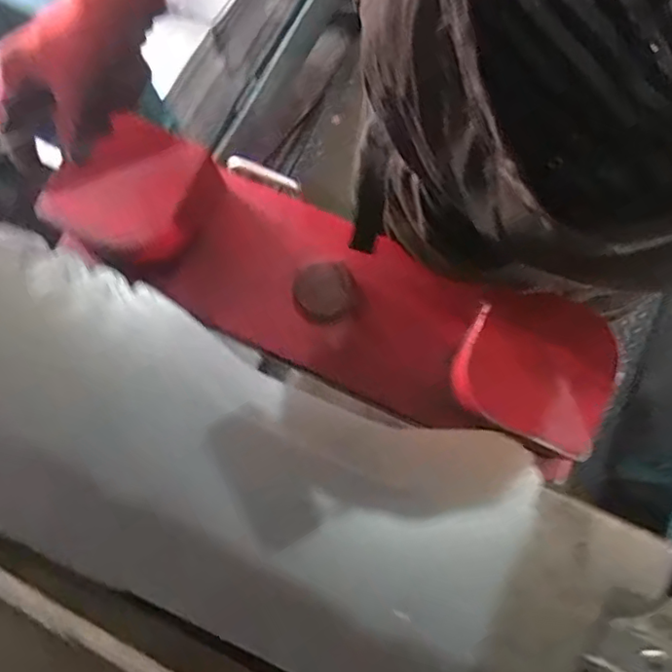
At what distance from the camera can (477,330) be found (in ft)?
1.644

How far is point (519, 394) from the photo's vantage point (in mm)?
481

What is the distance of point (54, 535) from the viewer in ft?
1.624

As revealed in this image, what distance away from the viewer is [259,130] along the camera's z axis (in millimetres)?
1892

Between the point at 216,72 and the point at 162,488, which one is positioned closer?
the point at 162,488

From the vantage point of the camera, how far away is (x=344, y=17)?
70.71 inches

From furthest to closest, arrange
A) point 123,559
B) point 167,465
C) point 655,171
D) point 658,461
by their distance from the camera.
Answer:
point 658,461, point 167,465, point 123,559, point 655,171

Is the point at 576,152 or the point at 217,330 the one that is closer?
the point at 576,152

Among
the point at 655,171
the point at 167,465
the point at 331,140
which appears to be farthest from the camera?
the point at 331,140

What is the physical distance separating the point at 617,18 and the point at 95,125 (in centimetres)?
37.0

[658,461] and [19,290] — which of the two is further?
[658,461]

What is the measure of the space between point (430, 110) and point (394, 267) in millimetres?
318

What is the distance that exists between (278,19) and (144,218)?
35.58 inches

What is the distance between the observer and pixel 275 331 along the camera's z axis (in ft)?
1.938

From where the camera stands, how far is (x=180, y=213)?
55.0 cm

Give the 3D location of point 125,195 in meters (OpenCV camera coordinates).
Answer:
(-0.189, -0.126, 0.533)

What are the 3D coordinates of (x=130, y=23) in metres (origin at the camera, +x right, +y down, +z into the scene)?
(-0.144, -0.218, 0.414)

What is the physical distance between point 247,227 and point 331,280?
100 mm

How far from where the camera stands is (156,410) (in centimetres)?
56.7

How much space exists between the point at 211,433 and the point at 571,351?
0.331 meters

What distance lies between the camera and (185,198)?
54.7 centimetres

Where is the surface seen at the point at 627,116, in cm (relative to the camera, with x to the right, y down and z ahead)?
(11.2, -8.4, 22.8)

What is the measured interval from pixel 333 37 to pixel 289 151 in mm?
458
